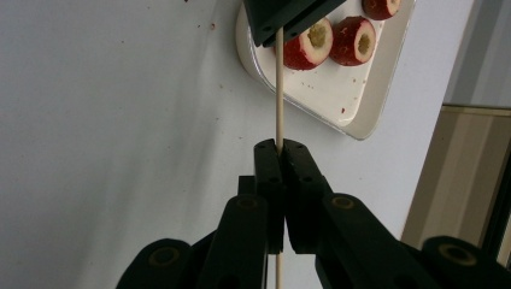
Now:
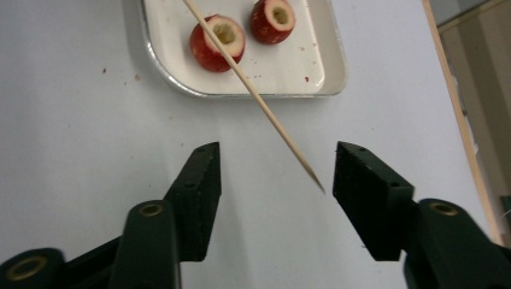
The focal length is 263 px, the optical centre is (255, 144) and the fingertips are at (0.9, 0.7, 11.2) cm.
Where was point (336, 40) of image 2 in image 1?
[385, 89]
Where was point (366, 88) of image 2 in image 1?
[375, 141]
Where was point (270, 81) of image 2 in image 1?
[317, 97]
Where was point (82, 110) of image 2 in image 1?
[144, 31]
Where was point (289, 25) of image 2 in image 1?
[365, 58]
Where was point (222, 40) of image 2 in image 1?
[310, 39]
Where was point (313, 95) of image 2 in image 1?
[342, 130]
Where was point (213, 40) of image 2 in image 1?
[306, 35]
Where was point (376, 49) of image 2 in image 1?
[399, 111]
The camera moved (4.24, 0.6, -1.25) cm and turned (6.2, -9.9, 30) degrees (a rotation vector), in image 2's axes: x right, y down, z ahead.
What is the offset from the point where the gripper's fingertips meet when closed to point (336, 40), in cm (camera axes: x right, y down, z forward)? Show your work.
In image 1: (385, 89)
Lens distortion: small
Without the rotation = (385, 89) rotated by (-6.2, 9.9, -30) degrees = (397, 40)
Shift in x = 397 − 336 = 61 px
Pixels from centre = 397 − 255 = 142 px
Depth = (focal length × move right − pixels from centre × move ahead) / shift = (263 × 4.24 − 142 × (-1.25)) / 61 = (1115.12 − (-177.5)) / 61 = 1292.62 / 61 = 21.2 cm
Right of the camera ≈ 6.7 cm
Down from the camera ≈ -8.5 cm
From the fingertips = (right, down, depth) − fingertips = (6.7, -8.5, 21.2) − (0.9, 0.7, 11.2) = (5.8, -9.2, 10.0) cm
Would the fingertips close on that exact spot? no
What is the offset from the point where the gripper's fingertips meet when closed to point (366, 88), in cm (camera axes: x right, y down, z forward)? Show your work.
In image 1: (375, 141)
Lens distortion: small
Without the rotation = (375, 141) rotated by (-6.2, 9.9, -30) degrees = (419, 92)
Shift in x = 419 − 366 = 53 px
Pixels from centre = 419 − 255 = 164 px
Depth = (focal length × move right − pixels from centre × move ahead) / shift = (263 × 4.24 − 164 × (-1.25)) / 53 = (1115.12 − (-205)) / 53 = 1320.12 / 53 = 24.9 cm
Right of the camera ≈ 10.7 cm
Down from the camera ≈ -5.3 cm
From the fingertips = (right, down, depth) − fingertips = (10.7, -5.3, 24.9) − (0.9, 0.7, 11.2) = (9.8, -6.0, 13.7) cm
Would the fingertips close on that exact spot? no
